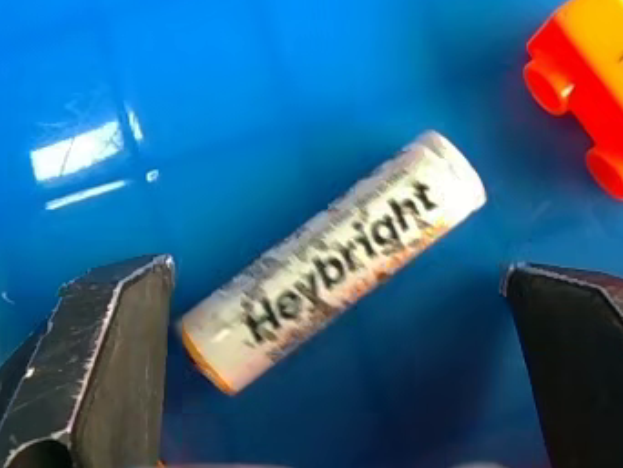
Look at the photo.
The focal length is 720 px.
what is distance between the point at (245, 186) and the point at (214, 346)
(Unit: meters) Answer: About 0.028 m
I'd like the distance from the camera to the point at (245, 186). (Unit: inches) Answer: About 4.4 in
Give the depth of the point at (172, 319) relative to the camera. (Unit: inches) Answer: About 4.3 in
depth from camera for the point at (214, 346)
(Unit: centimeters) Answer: About 9.7 cm
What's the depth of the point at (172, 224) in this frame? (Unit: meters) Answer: About 0.112 m
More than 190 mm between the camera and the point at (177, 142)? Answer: Nope
